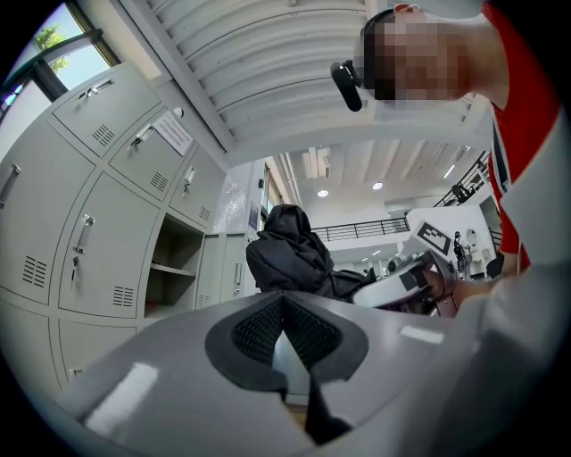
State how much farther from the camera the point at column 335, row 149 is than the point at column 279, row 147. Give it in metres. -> Around 2.62 m, I think.
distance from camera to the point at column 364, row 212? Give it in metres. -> About 6.02 m.
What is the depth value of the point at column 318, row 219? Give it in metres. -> Close to 6.47 m.
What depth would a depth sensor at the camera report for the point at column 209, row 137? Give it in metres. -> I'd estimate 1.30 m.
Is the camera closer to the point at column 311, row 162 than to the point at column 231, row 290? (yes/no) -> No.
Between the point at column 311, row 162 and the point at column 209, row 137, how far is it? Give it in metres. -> Around 4.20 m.
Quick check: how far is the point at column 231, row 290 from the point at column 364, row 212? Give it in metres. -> I get 6.93 m.
